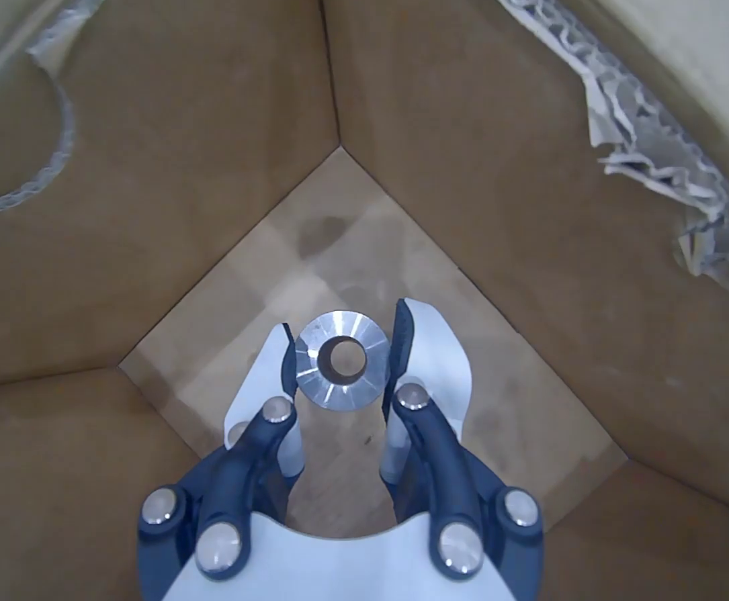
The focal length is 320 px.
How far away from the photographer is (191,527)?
0.214 feet

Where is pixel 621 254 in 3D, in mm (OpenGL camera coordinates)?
(76, 13, -95)

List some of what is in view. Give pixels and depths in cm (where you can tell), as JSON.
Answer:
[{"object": "box floor", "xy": [351, 240], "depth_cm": 21.1}, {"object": "metal ring", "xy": [311, 377]}]

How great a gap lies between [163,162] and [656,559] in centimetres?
29.1

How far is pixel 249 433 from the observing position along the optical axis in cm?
7.9

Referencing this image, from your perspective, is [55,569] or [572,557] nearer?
[55,569]

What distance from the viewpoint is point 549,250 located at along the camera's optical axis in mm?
123

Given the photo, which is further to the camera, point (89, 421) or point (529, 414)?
point (529, 414)

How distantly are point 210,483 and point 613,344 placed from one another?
0.15 m

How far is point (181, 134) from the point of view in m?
0.12

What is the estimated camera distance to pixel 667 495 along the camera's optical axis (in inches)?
6.72

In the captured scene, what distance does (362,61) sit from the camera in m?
0.12

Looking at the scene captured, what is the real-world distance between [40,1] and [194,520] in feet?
0.41

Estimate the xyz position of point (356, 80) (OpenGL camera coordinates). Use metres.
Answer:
(-0.004, 0.093, -0.137)

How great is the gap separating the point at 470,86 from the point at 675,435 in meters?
0.17

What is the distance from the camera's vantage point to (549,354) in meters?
0.20

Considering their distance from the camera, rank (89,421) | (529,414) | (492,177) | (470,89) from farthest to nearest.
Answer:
1. (529,414)
2. (89,421)
3. (492,177)
4. (470,89)

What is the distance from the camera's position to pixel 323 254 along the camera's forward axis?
0.693 feet
